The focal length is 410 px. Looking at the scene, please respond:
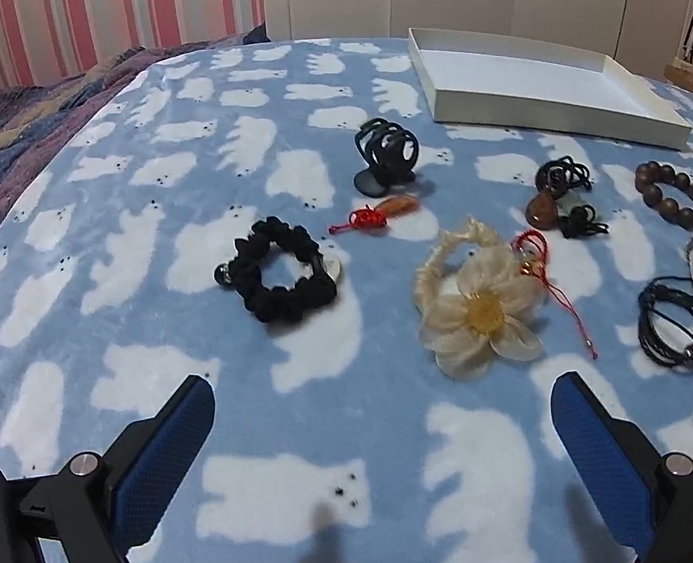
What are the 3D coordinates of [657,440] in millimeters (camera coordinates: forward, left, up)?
(157, -159, -86)

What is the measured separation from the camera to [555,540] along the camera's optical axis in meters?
0.134

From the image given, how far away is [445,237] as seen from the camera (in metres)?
0.229

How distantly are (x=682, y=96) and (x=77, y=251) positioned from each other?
0.881 m

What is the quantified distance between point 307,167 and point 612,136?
0.333 m

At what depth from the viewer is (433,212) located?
28.1 cm

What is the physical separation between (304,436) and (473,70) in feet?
1.606

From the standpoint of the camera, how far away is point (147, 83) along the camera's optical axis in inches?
19.22

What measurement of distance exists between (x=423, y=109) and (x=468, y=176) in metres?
0.128

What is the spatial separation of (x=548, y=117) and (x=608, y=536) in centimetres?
37.4

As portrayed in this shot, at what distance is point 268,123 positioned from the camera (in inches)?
14.69

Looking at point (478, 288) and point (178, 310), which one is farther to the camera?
point (178, 310)

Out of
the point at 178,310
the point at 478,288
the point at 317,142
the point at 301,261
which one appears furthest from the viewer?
the point at 317,142

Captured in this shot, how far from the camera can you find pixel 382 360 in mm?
205

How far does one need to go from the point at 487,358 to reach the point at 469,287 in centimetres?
3.8

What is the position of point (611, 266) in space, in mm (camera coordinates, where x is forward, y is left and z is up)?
(240, -181, 9)

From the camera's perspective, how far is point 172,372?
203 millimetres

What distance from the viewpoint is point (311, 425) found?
0.183 meters

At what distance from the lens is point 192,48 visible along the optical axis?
1.364 metres

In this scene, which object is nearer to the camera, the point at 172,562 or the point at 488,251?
the point at 172,562

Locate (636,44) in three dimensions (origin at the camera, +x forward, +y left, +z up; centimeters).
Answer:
(100.9, -102.0, 84.3)

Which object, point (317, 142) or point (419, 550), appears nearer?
point (419, 550)

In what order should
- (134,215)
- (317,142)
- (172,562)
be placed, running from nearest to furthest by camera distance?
(172,562)
(134,215)
(317,142)
